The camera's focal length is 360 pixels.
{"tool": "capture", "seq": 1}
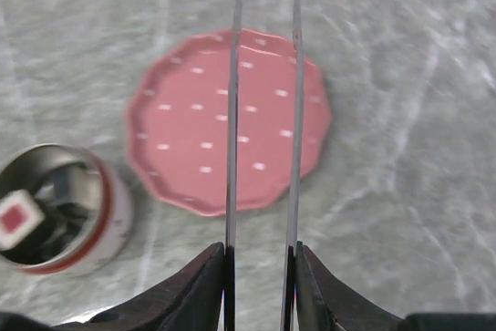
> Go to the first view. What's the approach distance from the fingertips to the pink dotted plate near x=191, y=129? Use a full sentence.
The pink dotted plate near x=191, y=129 lies ahead of the gripper tips, along the gripper axis, by 204 mm.
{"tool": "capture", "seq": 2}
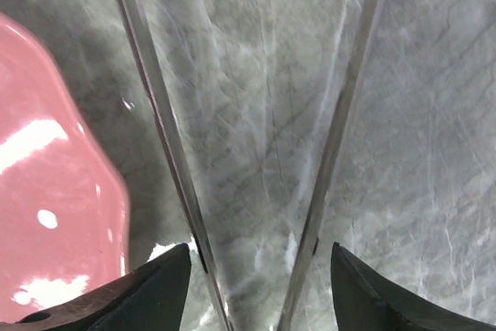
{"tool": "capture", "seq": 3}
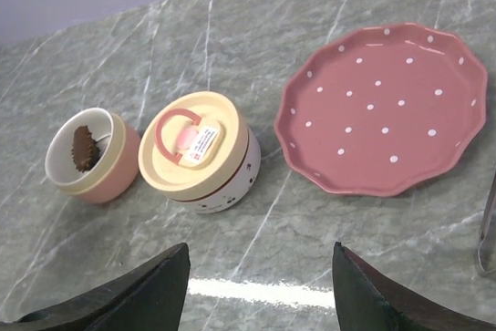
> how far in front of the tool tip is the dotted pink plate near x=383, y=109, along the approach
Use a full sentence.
The approach depth from the fingertips to the dotted pink plate near x=383, y=109 is about 218 mm.
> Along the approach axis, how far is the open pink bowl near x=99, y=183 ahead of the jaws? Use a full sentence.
The axial distance from the jaws to the open pink bowl near x=99, y=183 is 207 mm.
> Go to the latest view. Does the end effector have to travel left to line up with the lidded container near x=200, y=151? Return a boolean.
True
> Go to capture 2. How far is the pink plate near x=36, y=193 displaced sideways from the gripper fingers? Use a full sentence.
For the fingers to line up with the pink plate near x=36, y=193, the hand should shift 86 mm left.
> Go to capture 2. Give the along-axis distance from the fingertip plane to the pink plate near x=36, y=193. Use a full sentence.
Only counting the approach direction, the pink plate near x=36, y=193 is forward of the fingertip plane by 11 mm.
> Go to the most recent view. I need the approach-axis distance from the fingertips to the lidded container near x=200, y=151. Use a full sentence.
Moving straight along its axis, the tool tip reaches the level of the lidded container near x=200, y=151 after 179 mm.
